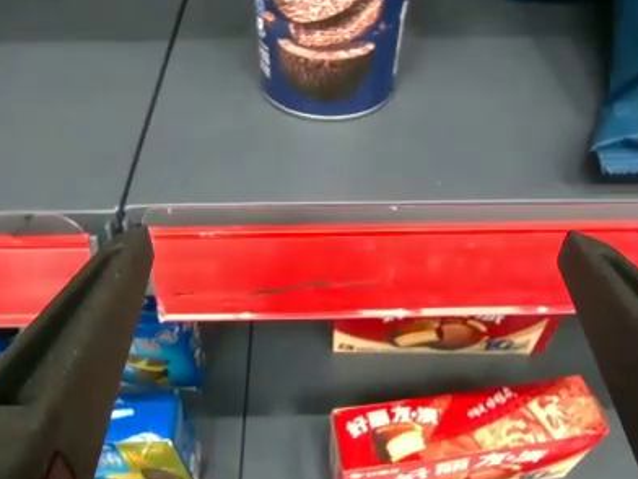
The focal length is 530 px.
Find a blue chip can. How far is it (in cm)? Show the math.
Location: (327, 35)
Opposite edges: (259, 43), (399, 43)
Span in the image = 399 - 259 = 140 px
Physical span ~ 6.1 cm
Distance = focal length * physical span / span in the image = 530 * 6.1 / 140 = 23.1 cm
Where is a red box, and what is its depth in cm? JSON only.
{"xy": [471, 442], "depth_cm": 46.7}
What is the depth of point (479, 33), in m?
0.287
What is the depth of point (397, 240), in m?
0.206
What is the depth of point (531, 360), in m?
0.625
